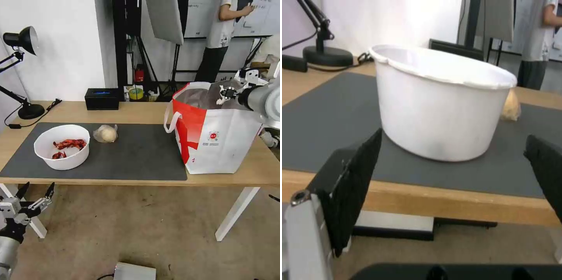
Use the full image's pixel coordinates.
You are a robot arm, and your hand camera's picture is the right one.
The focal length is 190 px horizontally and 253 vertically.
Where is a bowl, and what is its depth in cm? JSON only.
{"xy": [439, 117], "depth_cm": 22.6}
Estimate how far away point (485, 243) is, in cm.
120.3
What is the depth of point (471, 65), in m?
0.39
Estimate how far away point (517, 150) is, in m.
0.33
